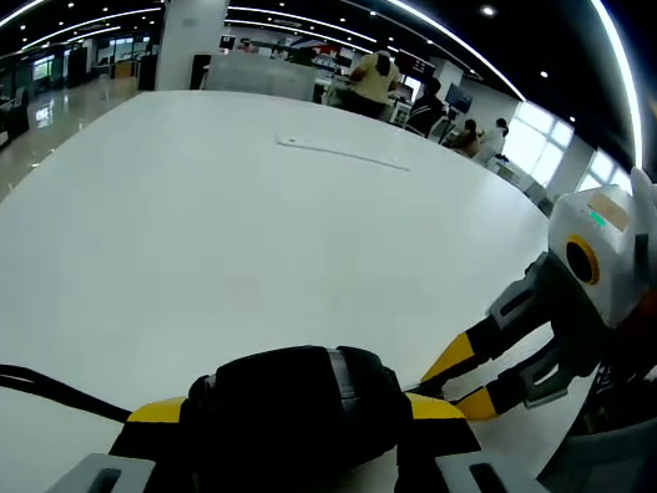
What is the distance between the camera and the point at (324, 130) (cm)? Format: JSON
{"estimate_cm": 55.7}

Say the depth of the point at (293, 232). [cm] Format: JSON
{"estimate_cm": 25.0}

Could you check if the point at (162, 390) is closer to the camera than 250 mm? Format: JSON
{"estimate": true}

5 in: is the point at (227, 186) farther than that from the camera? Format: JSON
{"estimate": true}

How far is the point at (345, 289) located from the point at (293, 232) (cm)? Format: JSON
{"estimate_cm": 7.7}

